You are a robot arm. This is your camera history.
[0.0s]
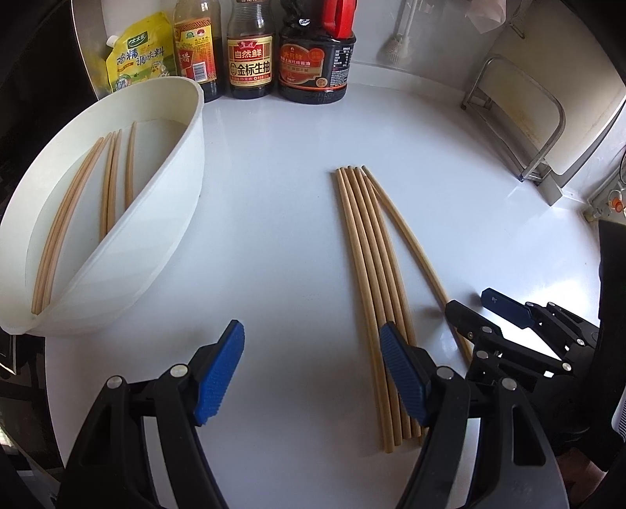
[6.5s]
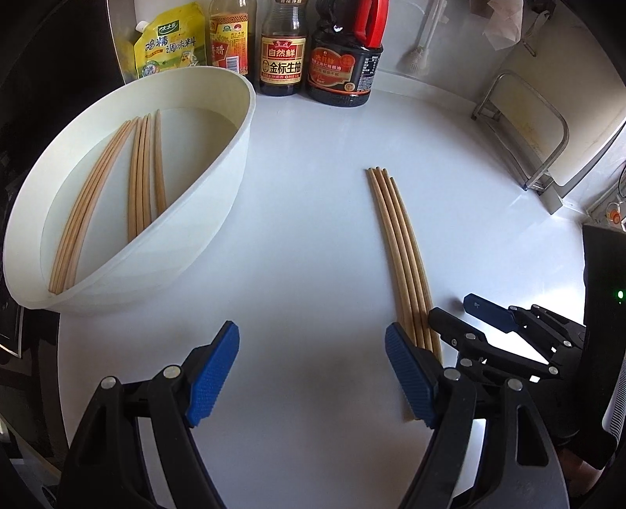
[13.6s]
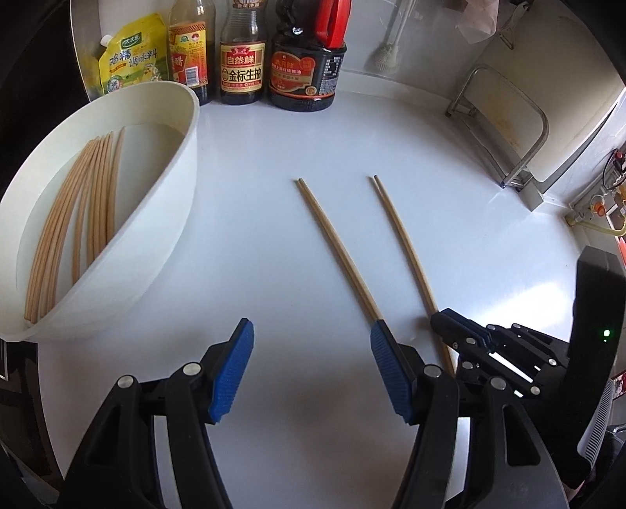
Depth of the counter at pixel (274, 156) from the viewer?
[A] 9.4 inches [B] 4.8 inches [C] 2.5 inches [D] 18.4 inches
[A]
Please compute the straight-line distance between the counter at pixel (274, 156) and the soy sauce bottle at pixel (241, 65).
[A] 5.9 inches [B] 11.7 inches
[A]
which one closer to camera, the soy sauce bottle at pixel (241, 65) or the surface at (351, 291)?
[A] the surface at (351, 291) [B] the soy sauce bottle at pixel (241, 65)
[A]
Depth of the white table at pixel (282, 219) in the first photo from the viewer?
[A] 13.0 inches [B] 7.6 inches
[B]
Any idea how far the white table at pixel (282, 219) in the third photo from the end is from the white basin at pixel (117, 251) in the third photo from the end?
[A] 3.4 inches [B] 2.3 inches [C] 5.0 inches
[C]
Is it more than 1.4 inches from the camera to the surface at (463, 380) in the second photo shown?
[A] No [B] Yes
[B]
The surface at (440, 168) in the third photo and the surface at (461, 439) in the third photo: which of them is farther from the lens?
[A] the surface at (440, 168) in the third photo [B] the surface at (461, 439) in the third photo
[A]
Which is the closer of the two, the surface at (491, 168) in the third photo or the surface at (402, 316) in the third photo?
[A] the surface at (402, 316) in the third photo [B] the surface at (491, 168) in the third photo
[A]
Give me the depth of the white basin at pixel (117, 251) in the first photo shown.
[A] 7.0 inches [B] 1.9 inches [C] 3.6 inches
[C]
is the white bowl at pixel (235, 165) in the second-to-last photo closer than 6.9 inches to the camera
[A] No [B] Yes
[B]
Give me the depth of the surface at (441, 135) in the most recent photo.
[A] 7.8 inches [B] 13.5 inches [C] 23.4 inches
[B]
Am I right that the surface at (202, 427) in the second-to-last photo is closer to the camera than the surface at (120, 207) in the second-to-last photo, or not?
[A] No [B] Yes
[B]
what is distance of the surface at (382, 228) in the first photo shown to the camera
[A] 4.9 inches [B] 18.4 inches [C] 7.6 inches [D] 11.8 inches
[C]
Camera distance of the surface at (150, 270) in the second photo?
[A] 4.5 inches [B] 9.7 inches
[A]
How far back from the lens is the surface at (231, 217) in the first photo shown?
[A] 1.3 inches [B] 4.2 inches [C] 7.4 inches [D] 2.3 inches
[C]
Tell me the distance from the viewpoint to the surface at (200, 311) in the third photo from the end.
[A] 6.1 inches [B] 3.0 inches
[A]
